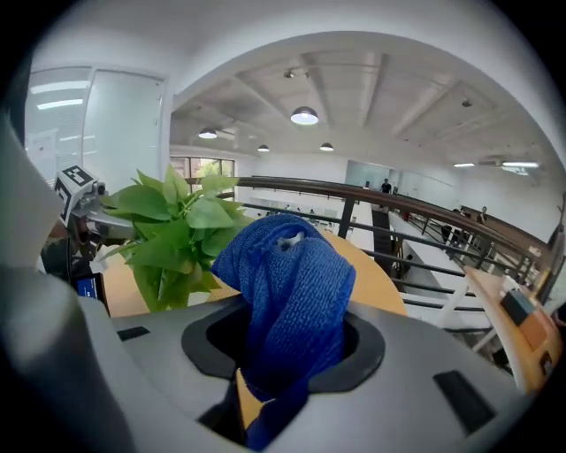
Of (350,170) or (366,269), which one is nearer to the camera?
(366,269)

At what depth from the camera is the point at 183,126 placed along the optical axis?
2.921 meters

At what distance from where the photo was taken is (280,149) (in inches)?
235.83

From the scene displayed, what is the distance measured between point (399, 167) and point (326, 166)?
3407mm

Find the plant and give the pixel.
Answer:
(172, 231)

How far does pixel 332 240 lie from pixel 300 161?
625.9 cm

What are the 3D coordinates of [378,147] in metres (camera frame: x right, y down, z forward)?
(4.100, -3.449, 4.615)

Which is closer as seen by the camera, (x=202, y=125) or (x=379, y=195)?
(x=379, y=195)

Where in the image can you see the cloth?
[286, 283]

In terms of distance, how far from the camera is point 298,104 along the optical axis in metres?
3.502

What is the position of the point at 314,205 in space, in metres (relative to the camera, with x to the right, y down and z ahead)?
(1.489, -1.041, 6.621)

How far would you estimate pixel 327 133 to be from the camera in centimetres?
503.3

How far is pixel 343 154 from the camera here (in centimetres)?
530.5

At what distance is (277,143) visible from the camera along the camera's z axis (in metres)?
5.897

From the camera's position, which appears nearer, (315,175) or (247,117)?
(247,117)

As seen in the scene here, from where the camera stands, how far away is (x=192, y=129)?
3201mm

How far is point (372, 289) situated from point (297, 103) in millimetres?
5227

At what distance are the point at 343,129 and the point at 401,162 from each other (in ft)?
9.729

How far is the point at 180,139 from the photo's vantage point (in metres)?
3.104
